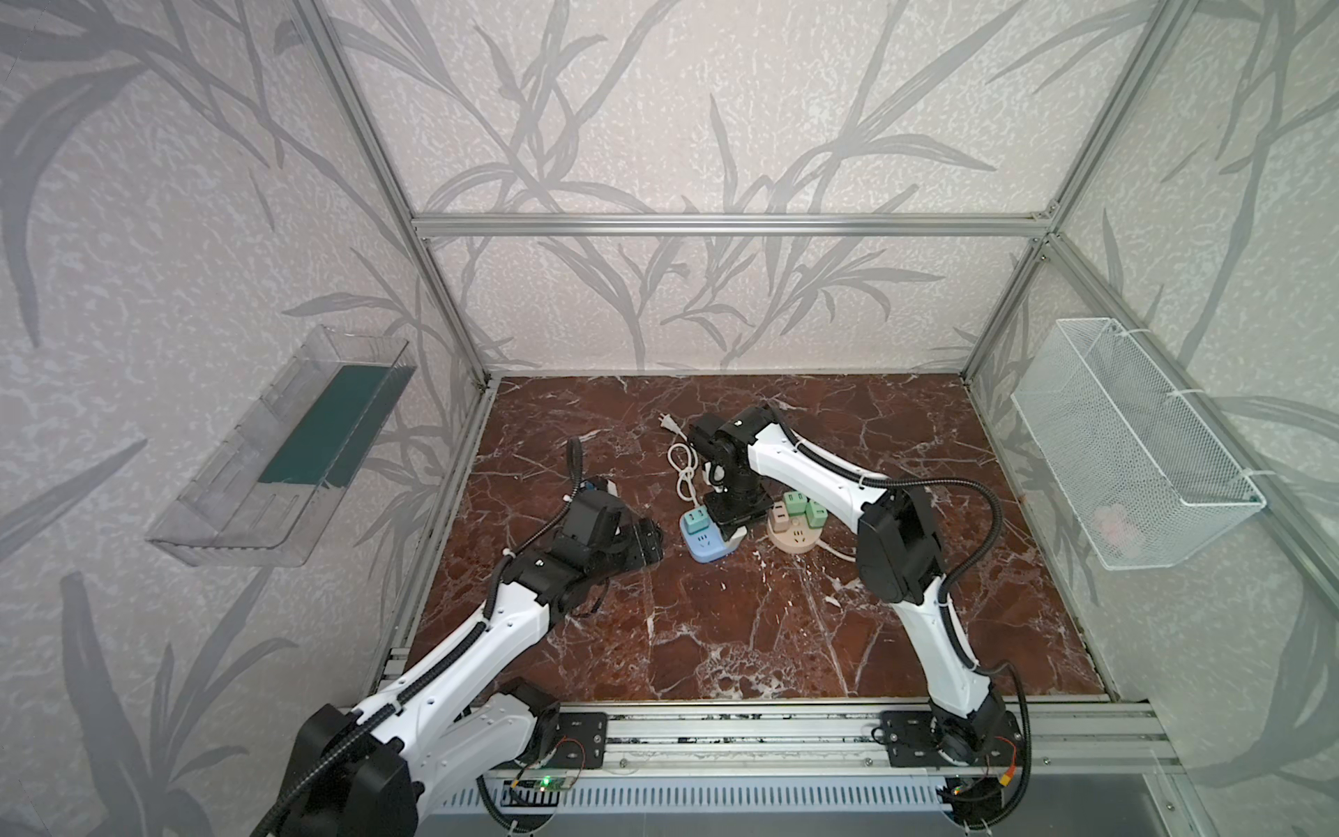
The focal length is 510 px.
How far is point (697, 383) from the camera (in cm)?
122.3
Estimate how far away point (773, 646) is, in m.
0.84
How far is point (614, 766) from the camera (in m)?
0.74
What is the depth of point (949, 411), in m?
1.18
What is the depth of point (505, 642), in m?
0.51
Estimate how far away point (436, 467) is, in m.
1.09
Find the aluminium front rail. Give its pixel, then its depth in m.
(1092, 737), 0.769 m
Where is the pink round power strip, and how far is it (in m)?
(800, 536), 0.939 m
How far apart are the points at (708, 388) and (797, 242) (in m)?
0.38
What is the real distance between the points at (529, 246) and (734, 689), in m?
0.89
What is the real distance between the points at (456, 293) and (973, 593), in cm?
116.8
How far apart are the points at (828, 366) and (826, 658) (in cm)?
70.0
